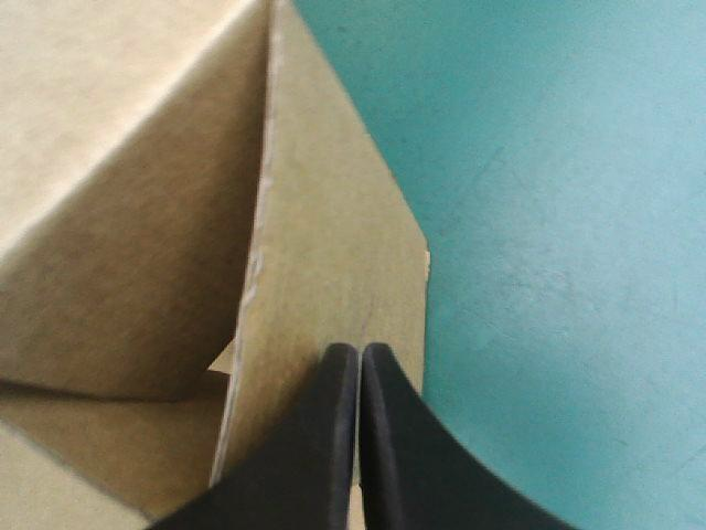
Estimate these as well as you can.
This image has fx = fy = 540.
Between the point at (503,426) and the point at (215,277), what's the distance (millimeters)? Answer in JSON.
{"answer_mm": 168}

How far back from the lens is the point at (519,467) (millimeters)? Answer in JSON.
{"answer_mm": 239}

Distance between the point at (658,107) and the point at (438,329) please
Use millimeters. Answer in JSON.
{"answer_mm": 142}

